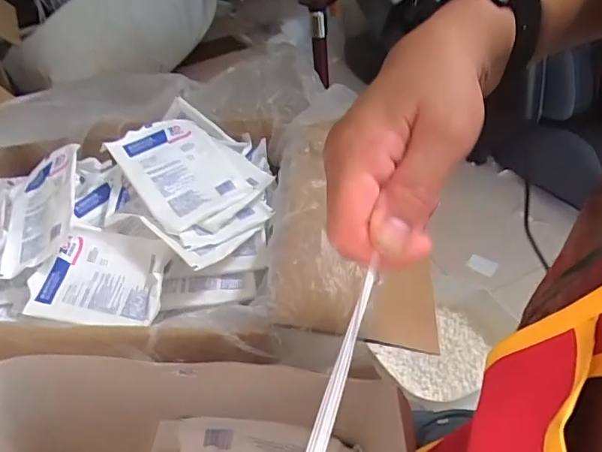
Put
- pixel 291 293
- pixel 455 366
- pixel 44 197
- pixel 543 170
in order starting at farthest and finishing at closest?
pixel 543 170 → pixel 455 366 → pixel 44 197 → pixel 291 293

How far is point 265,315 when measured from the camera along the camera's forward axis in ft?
1.776

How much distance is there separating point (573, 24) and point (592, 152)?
4.670 ft

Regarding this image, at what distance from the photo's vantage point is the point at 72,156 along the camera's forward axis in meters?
0.693

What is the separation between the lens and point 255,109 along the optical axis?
0.860 meters

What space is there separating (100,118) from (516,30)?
0.780 meters

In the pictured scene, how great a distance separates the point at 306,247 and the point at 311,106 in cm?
27.5

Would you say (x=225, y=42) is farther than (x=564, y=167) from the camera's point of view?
Yes

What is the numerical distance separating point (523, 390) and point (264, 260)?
50.7 cm

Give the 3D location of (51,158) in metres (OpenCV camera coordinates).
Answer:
(-0.360, -0.097, 0.720)

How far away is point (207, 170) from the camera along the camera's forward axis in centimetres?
67.9

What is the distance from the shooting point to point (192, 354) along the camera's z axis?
0.551 meters

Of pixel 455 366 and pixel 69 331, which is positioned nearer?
pixel 69 331

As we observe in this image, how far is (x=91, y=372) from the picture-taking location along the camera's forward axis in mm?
331

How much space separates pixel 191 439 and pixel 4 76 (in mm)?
2068

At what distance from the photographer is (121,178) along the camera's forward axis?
0.708 meters

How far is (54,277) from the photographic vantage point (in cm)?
64.3

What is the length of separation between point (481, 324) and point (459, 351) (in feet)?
0.245

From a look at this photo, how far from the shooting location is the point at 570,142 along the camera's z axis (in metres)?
1.440

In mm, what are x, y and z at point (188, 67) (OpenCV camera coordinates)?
(-522, -734, 2309)

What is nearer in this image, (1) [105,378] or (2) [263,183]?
(1) [105,378]

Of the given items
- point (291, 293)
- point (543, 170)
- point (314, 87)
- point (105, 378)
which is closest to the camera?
point (105, 378)

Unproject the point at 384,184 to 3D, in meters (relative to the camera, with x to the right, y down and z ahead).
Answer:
(0.036, -0.018, 0.214)
